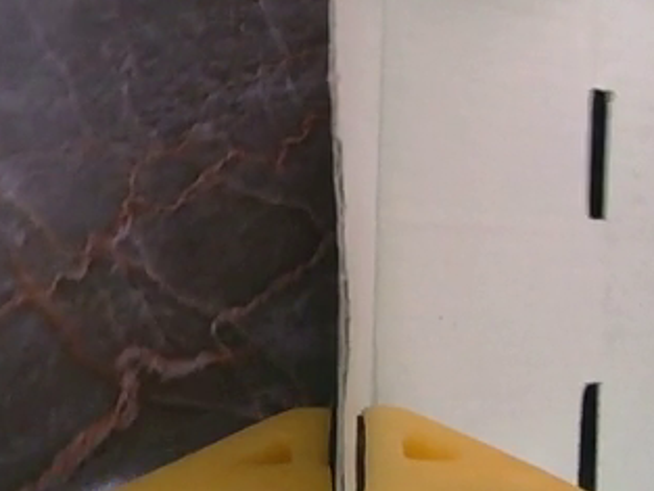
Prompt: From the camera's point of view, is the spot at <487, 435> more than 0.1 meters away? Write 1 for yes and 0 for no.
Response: 1

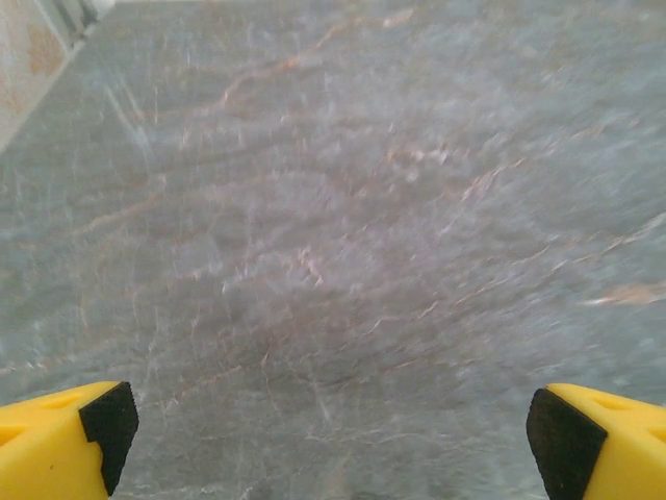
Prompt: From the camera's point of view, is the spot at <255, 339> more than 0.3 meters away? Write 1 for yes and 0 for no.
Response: 0

